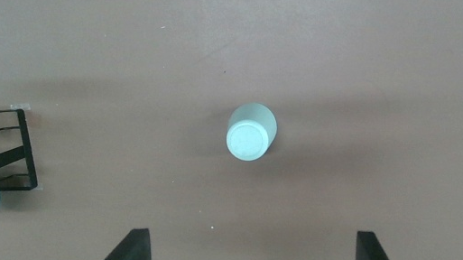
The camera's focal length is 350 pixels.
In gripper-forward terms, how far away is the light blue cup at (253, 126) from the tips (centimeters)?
28.7 cm
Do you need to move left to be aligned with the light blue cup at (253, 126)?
yes
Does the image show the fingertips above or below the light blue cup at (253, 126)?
below
